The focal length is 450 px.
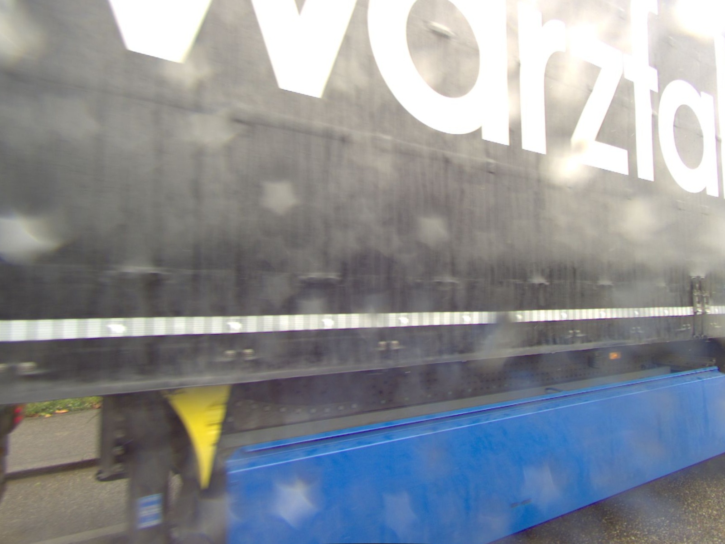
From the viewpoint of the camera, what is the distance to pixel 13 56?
46.2 inches

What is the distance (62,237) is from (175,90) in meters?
0.52

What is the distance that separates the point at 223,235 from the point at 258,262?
0.14 meters

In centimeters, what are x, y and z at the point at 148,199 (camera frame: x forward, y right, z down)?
(133, -62, -20)

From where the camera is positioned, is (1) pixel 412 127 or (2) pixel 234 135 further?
(1) pixel 412 127

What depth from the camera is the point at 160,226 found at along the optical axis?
1349 mm

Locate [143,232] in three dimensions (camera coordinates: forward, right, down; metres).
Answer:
(1.33, -0.64, -0.11)

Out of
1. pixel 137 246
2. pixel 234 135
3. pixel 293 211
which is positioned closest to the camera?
pixel 137 246

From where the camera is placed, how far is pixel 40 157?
3.84ft

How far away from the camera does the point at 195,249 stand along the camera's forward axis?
4.62 feet

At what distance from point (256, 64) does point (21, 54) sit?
0.62 m

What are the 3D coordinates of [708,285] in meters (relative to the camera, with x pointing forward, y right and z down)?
(2.83, 2.26, 0.09)

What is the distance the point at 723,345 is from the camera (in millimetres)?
3323

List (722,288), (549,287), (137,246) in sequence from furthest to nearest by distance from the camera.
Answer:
(722,288)
(549,287)
(137,246)

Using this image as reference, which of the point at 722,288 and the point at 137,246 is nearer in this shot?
the point at 137,246

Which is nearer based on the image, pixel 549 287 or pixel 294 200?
pixel 294 200

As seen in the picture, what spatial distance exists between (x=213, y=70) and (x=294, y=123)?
0.96ft

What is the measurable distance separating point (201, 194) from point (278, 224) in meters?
0.26

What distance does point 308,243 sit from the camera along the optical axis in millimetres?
1585

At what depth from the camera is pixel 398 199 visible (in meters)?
1.70

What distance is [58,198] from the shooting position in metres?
1.23

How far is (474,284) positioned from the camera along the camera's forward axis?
6.26 ft

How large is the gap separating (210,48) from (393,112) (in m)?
0.65
